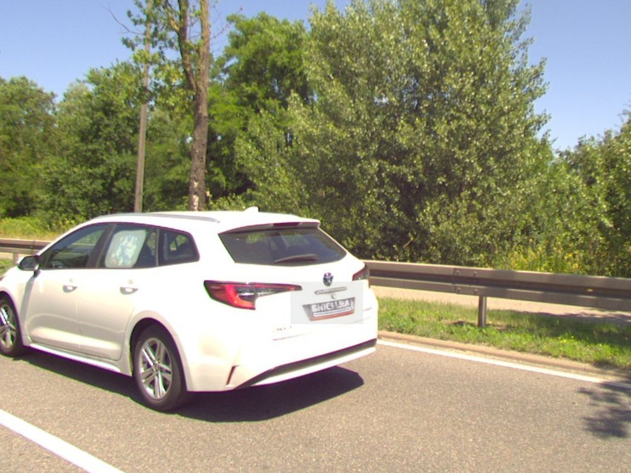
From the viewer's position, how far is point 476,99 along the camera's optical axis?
1302 centimetres

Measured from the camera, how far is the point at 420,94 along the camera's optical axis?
13.8m

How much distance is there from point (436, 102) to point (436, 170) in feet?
6.65

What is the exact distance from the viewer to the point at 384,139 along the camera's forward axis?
14.0 meters

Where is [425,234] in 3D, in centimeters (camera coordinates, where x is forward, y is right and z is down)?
(1421, 256, -3)

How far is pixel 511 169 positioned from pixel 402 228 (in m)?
3.02

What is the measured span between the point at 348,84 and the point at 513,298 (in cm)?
938

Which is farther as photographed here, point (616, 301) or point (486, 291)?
point (486, 291)

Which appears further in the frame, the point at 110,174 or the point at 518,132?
the point at 110,174

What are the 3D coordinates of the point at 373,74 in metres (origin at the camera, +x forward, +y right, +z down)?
(14.49, 1.39, -3.72)

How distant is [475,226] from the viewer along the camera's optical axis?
12.9 metres

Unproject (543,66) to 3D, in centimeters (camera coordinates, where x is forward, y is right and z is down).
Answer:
(1391, 523, -378)

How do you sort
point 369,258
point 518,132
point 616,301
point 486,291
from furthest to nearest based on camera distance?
1. point 518,132
2. point 486,291
3. point 616,301
4. point 369,258

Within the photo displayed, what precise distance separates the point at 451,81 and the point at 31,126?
40.1 metres

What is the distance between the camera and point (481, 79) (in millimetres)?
13099

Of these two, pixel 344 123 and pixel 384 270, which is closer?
pixel 384 270

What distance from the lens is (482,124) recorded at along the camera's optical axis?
13.5 metres

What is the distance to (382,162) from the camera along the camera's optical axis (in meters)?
13.8

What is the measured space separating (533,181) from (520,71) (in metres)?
2.63

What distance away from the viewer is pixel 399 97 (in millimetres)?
14301

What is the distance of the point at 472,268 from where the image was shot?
22.2 feet

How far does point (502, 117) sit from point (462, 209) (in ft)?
7.05

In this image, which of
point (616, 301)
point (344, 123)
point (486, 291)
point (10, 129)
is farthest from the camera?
point (10, 129)
